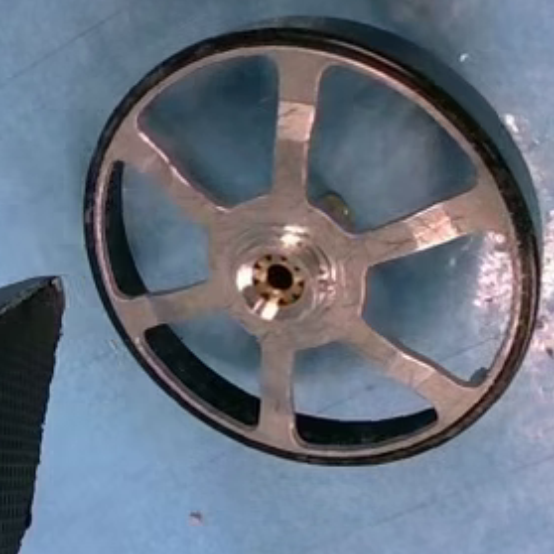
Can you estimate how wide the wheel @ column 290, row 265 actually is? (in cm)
8.1
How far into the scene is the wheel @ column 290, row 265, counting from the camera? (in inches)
5.3
